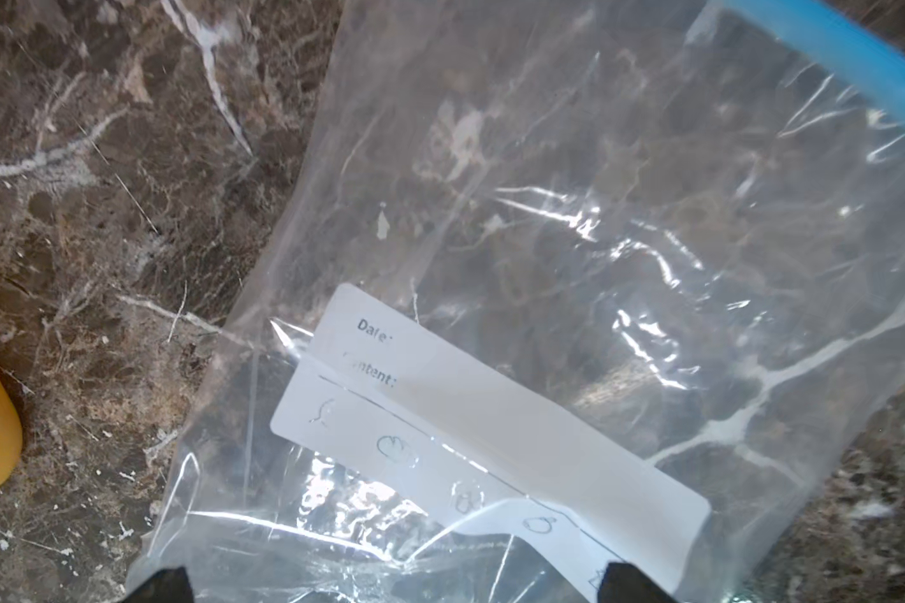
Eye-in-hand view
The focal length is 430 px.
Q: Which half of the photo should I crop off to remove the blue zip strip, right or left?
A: Right.
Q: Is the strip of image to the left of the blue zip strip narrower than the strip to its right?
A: No.
